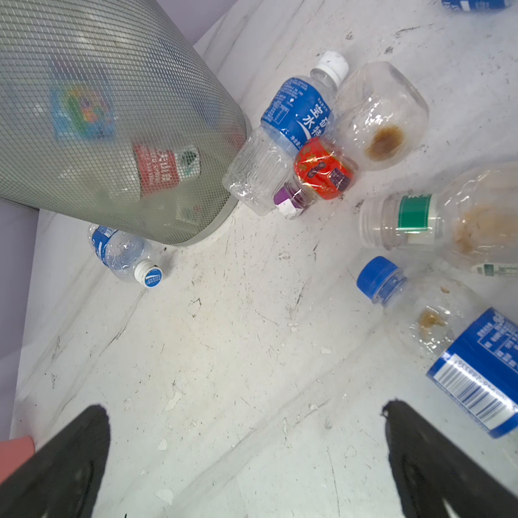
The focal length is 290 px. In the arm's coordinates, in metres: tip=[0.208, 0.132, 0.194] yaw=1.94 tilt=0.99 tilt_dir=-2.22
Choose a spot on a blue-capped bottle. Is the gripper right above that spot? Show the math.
Blue-capped bottle: pixel (497, 372)
Spot straight below the gripper: (383, 378)
Error right in the picture ≈ 0.070 m
Error up in the picture ≈ 0.008 m
Picture right, in the arm's axes = (cos(yaw), sin(yaw)) = (cos(1.94), sin(1.94)) = (-0.361, 0.933)
Picture up, in the arm's axes = (-sin(yaw), cos(yaw)) = (-0.933, -0.361)
Move = error right × picture right + error up × picture up = 0.070 × (-0.361, 0.933) + 0.008 × (-0.933, -0.361) = (-0.033, 0.062) m
New position = tip + move = (0.208, 0.132) + (-0.033, 0.062) = (0.175, 0.194) m
Length of the move = √((-0.033)² + 0.062²) = 0.070 m
Lined up (within 0.02 m)? 0.070 ≥ 0.02, so no
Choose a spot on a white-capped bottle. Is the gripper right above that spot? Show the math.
White-capped bottle: pixel (295, 112)
Spot straight below the gripper: (383, 378)
Error right in the picture ≈ -0.031 m
Error up in the picture ≈ 0.219 m
Picture right, in the arm's axes = (cos(yaw), sin(yaw)) = (cos(1.94), sin(1.94)) = (-0.361, 0.933)
Picture up, in the arm's axes = (-sin(yaw), cos(yaw)) = (-0.933, -0.361)
Move = error right × picture right + error up × picture up = -0.031 × (-0.361, 0.933) + 0.219 × (-0.933, -0.361) = (-0.193, -0.108) m
New position = tip + move = (0.208, 0.132) + (-0.193, -0.108) = (0.015, 0.024) m
Length of the move = √((-0.193)² + (-0.108)²) = 0.221 m
Lined up (within 0.02 m)? 0.221 ≥ 0.02, so no
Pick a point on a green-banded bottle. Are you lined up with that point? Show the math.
Green-banded bottle: pixel (506, 225)
Spot straight below the gripper: (383, 378)
Error right in the picture ≈ 0.091 m
Error up in the picture ≈ 0.086 m
Picture right, in the arm's axes = (cos(yaw), sin(yaw)) = (cos(1.94), sin(1.94)) = (-0.361, 0.933)
Picture up, in the arm's axes = (-sin(yaw), cos(yaw)) = (-0.933, -0.361)
Move = error right × picture right + error up × picture up = 0.091 × (-0.361, 0.933) + 0.086 × (-0.933, -0.361) = (-0.113, 0.054) m
New position = tip + move = (0.208, 0.132) + (-0.113, 0.054) = (0.095, 0.186) m
Length of the move = √((-0.113)² + 0.054²) = 0.125 m
Lined up (within 0.02 m)? 0.125 ≥ 0.02, so no
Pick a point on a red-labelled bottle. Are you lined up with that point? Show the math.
Red-labelled bottle: pixel (322, 173)
Spot straight below the gripper: (383, 378)
Error right in the picture ≈ -0.017 m
Error up in the picture ≈ 0.160 m
Picture right, in the arm's axes = (cos(yaw), sin(yaw)) = (cos(1.94), sin(1.94)) = (-0.361, 0.933)
Picture up, in the arm's axes = (-sin(yaw), cos(yaw)) = (-0.933, -0.361)
Move = error right × picture right + error up × picture up = -0.017 × (-0.361, 0.933) + 0.160 × (-0.933, -0.361) = (-0.143, -0.074) m
New position = tip + move = (0.208, 0.132) + (-0.143, -0.074) = (0.065, 0.058) m
Length of the move = √((-0.143)² + (-0.074)²) = 0.161 m
Lined up (within 0.02 m)? 0.161 ≥ 0.02, so no
